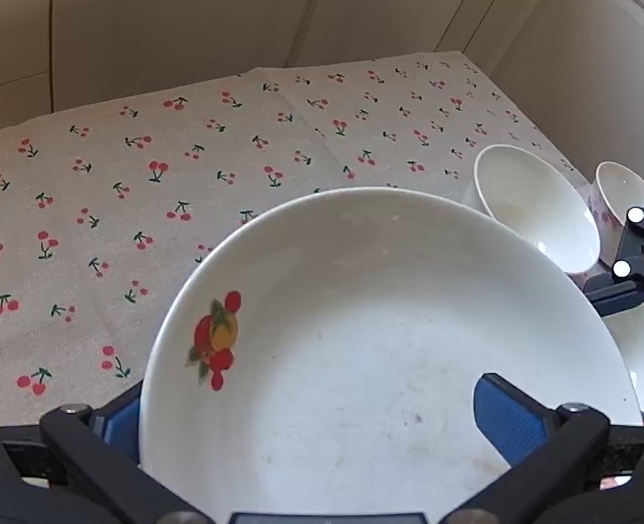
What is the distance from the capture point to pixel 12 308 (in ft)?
0.703

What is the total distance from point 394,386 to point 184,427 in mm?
77

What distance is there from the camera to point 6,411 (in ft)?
0.618

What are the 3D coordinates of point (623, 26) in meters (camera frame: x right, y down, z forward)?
(0.497, -0.390, 0.641)

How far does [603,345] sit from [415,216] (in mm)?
93

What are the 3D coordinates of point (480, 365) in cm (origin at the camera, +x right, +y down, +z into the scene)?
(6.2, 4.0, 18.4)

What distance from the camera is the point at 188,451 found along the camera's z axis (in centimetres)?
12.6

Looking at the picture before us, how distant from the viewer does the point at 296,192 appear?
1.049 ft

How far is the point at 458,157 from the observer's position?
40.3 cm

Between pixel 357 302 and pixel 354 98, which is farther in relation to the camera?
pixel 354 98

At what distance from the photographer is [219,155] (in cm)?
31.6

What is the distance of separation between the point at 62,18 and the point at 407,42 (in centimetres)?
64.5

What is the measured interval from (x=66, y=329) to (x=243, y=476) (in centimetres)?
13.6

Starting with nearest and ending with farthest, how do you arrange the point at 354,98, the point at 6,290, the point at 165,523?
the point at 165,523 → the point at 6,290 → the point at 354,98

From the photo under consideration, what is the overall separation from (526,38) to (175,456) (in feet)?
3.011

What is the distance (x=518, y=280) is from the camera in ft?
0.620

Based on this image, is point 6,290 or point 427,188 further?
point 427,188

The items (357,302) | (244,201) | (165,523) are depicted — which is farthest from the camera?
(244,201)

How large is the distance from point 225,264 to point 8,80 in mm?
493

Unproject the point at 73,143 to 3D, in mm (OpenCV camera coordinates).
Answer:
(-157, -74, 280)

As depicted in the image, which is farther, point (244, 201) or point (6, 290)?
point (244, 201)

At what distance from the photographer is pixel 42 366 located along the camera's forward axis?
8.12 inches

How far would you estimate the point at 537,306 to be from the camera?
0.187m
